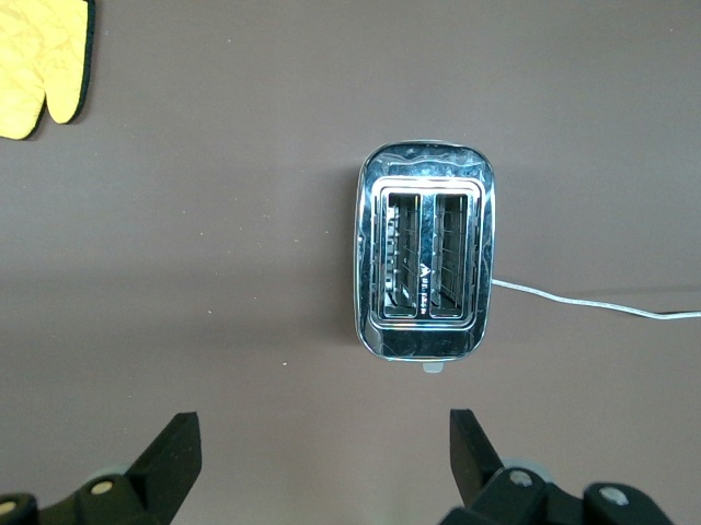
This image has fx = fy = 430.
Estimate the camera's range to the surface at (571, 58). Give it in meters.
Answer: 0.614 meters.
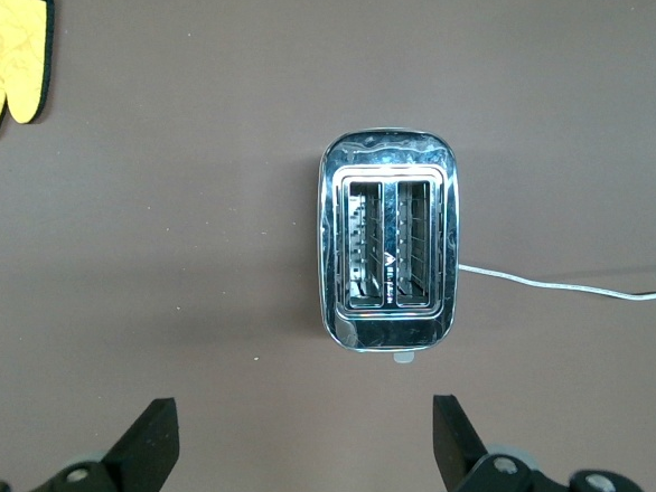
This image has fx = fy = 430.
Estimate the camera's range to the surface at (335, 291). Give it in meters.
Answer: 0.478 meters.
